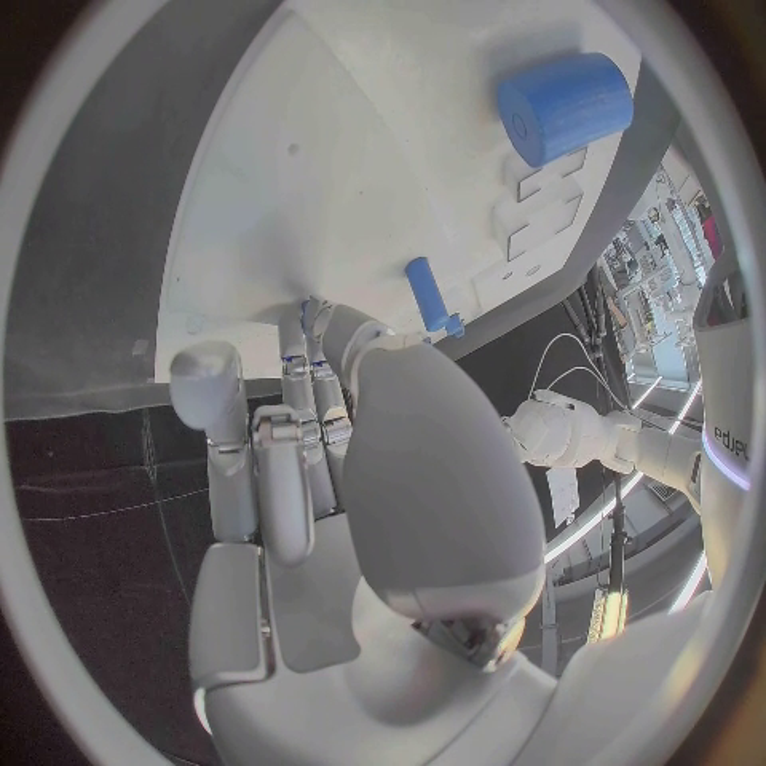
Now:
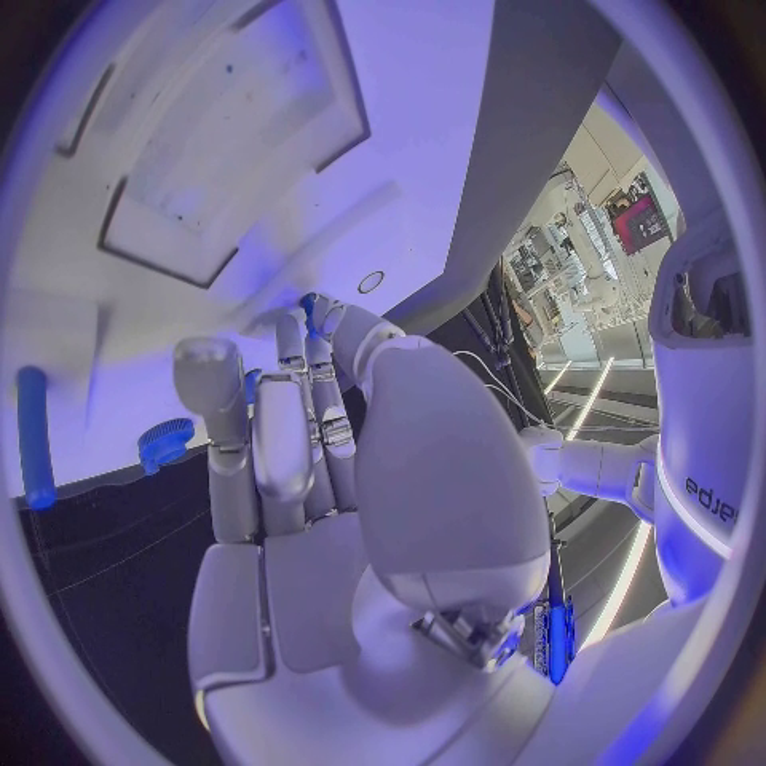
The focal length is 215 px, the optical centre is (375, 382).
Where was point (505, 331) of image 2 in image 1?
[599, 324]
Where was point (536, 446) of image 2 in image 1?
[619, 425]
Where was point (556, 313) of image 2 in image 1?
[649, 319]
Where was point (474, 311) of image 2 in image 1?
[573, 303]
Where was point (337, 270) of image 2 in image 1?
[523, 262]
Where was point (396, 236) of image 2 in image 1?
[550, 248]
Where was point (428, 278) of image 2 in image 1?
[552, 271]
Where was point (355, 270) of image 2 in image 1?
[528, 263]
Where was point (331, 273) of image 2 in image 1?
[521, 263]
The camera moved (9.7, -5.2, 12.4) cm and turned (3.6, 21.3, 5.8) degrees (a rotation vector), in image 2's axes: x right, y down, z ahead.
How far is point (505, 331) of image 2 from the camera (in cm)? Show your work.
In image 1: (599, 324)
Lens distortion: too large to triangulate
Estimated depth: about 59.5 cm
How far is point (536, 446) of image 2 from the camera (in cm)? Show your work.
In image 1: (619, 425)
Lens distortion: too large to triangulate
Estimated depth: about 35.8 cm
